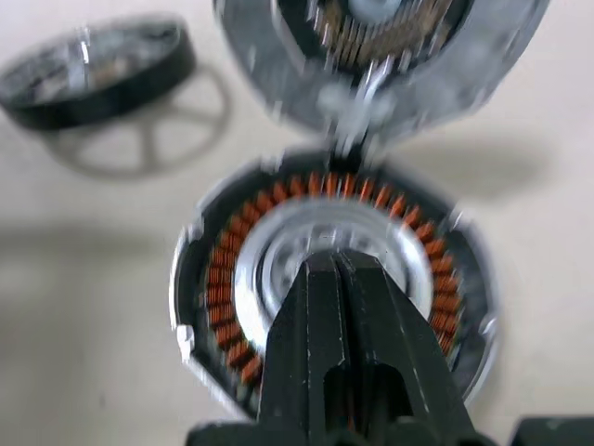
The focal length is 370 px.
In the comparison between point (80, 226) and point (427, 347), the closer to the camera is point (427, 347).
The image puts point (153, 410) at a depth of 11.7 centimeters.
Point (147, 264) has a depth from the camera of 14.0 centimeters.
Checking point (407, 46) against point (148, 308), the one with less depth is point (407, 46).
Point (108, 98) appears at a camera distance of 13.1 centimeters.
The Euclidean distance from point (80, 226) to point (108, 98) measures 5.3 centimeters.
